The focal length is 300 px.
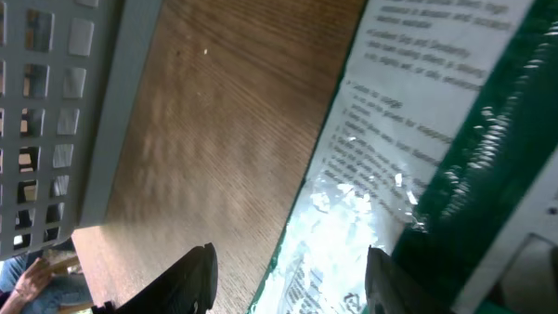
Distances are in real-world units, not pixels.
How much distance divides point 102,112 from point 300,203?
21.9cm

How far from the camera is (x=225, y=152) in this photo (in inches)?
7.51

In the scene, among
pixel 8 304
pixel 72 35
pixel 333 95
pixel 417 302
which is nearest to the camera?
pixel 417 302

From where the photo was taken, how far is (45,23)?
0.197m

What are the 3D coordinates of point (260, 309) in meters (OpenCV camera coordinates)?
(-0.010, 0.082, 0.162)

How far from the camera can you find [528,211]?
0.087 m

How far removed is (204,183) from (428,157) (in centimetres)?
14.7

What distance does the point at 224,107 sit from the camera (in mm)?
190

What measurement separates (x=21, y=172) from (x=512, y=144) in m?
0.326

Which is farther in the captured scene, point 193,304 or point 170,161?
point 170,161

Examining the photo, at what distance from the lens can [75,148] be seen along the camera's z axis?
272 mm

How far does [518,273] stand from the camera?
0.088 metres

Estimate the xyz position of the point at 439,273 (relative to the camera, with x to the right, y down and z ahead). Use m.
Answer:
(0.055, 0.040, 0.102)

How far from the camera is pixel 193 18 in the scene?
212mm

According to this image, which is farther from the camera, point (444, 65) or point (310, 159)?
point (310, 159)

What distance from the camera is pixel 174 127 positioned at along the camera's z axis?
236 millimetres

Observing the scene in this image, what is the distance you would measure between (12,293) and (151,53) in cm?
162.4

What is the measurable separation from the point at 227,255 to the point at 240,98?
0.099 metres

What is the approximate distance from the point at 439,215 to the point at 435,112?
3.6cm

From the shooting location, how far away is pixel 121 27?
0.235 metres

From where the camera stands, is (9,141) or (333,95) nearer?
(333,95)

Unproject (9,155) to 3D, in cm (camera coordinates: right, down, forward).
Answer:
(-21.0, -0.1, 23.5)

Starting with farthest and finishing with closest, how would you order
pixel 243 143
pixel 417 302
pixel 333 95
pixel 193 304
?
pixel 243 143 > pixel 333 95 > pixel 193 304 > pixel 417 302
